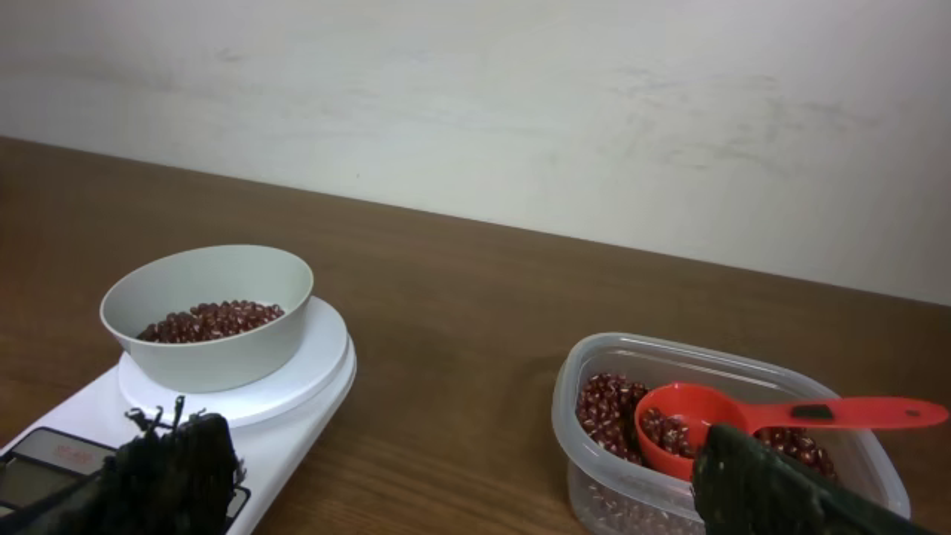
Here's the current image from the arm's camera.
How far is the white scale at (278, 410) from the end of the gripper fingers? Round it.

Approximately 0.23 m.

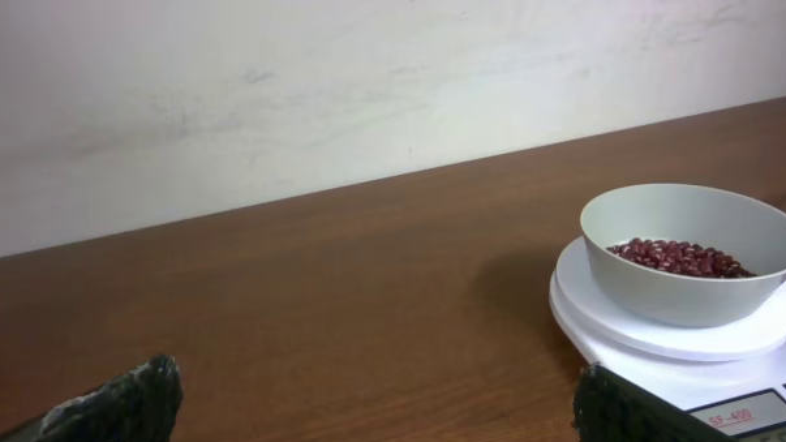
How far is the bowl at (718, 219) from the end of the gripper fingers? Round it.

Approximately 0.32 m.

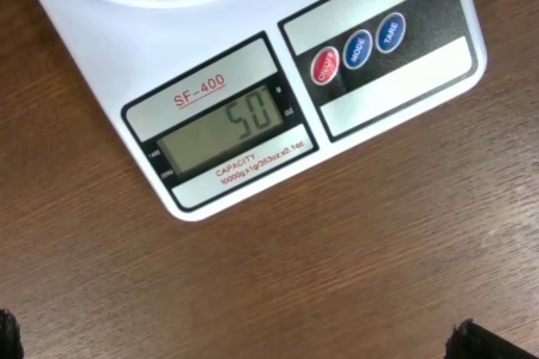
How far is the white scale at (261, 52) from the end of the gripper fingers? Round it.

Approximately 0.12 m.

